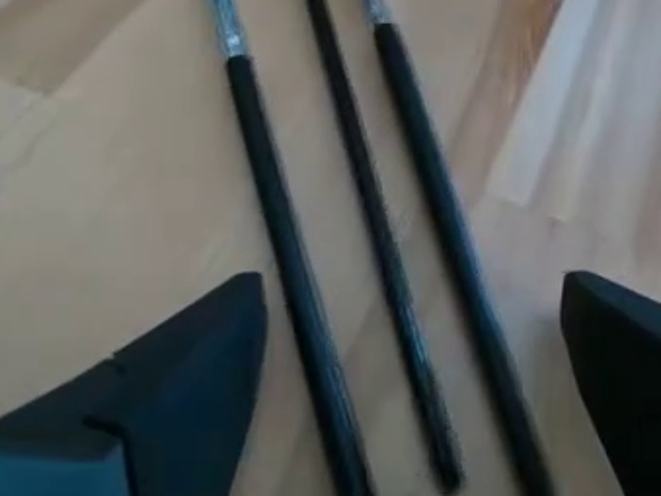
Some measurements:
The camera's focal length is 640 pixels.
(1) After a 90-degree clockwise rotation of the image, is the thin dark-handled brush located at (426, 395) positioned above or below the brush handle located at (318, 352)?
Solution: below
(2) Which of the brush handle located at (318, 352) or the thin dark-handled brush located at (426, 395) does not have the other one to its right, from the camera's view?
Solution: the thin dark-handled brush
